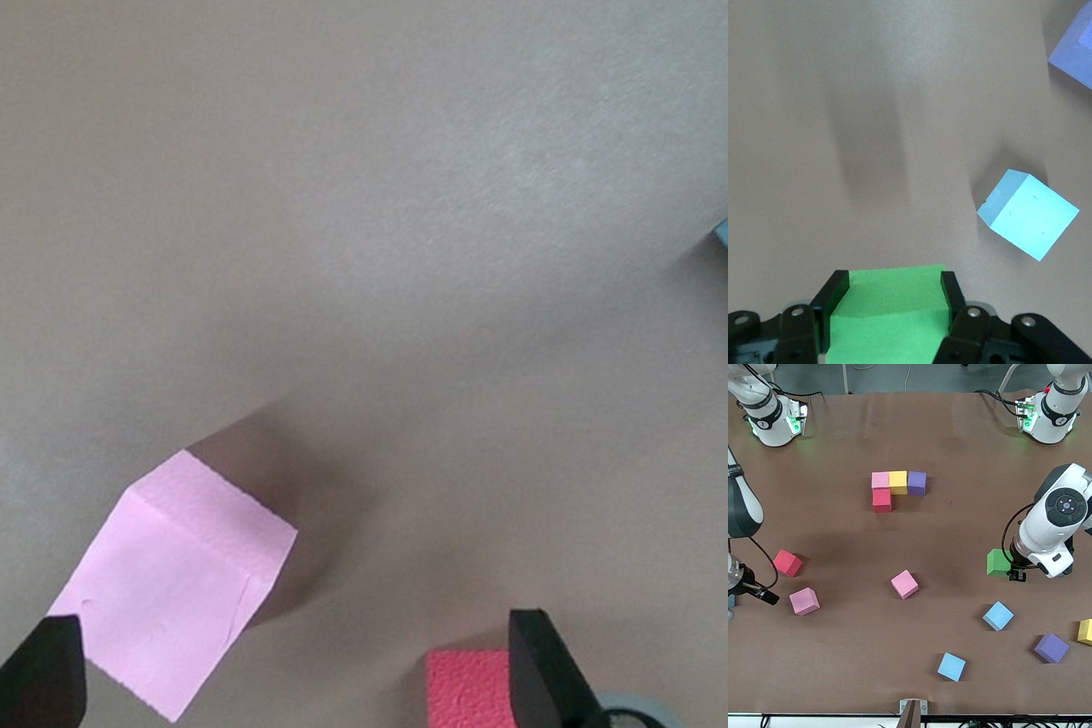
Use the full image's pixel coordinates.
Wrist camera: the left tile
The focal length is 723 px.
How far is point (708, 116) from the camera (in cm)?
26.7
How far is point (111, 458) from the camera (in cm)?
30.5
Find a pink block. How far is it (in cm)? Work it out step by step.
Location: (177, 579)
Opposite edges: (104, 669), (237, 488)
Apparent size = sqrt((237 - 104)^2 + (669 - 488)^2) = 225 px
Actual size ≈ 8.2 cm
Distance from the camera = focal length * actual size / apparent size = 723 * 8.2 / 225 = 26.3 cm
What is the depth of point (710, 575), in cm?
28.7
